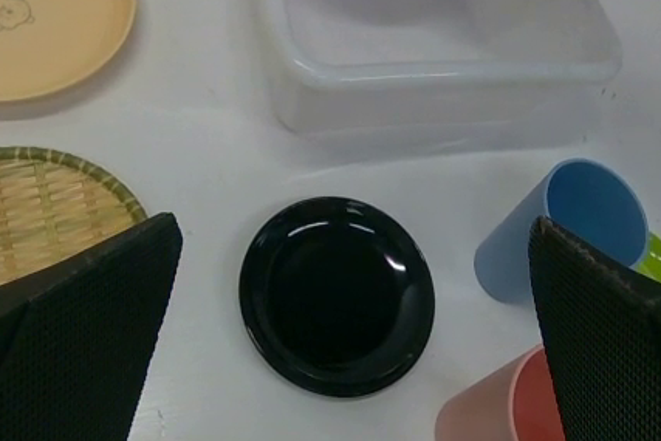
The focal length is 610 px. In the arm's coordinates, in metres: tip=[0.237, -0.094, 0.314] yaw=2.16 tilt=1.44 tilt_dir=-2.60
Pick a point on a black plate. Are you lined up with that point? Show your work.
Black plate: pixel (338, 304)
Spot straight below the gripper: (203, 409)
Gap right in the picture: about 0.085 m
Gap up in the picture: about 0.078 m
Picture right, in the arm's axes = (cos(yaw), sin(yaw)) = (cos(2.16), sin(2.16)) = (-0.556, 0.831)
Picture up, in the arm's axes = (-sin(yaw), cos(yaw)) = (-0.831, -0.556)
Move = gap right * picture right + gap up * picture up = 0.085 * (-0.556, 0.831) + 0.078 * (-0.831, -0.556) = (-0.112, 0.027) m
Target = tip + move = (0.237, -0.094) + (-0.112, 0.027) = (0.125, -0.067) m
Length of the move = sqrt((-0.112)^2 + 0.027^2) = 0.115 m
Lined up (within 0.02 m)? 0.115 >= 0.02, so no
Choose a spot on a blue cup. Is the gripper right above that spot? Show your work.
Blue cup: pixel (579, 195)
Spot straight below the gripper: (203, 409)
Gap right in the picture: about 0.245 m
Gap up in the picture: about 0.155 m
Picture right, in the arm's axes = (cos(yaw), sin(yaw)) = (cos(2.16), sin(2.16)) = (-0.556, 0.831)
Picture up, in the arm's axes = (-sin(yaw), cos(yaw)) = (-0.831, -0.556)
Move = gap right * picture right + gap up * picture up = 0.245 * (-0.556, 0.831) + 0.155 * (-0.831, -0.556) = (-0.265, 0.117) m
Target = tip + move = (0.237, -0.094) + (-0.265, 0.117) = (-0.028, 0.023) m
Length of the move = sqrt((-0.265)^2 + 0.117^2) = 0.290 m
Lined up (within 0.02 m)? 0.290 >= 0.02, so no
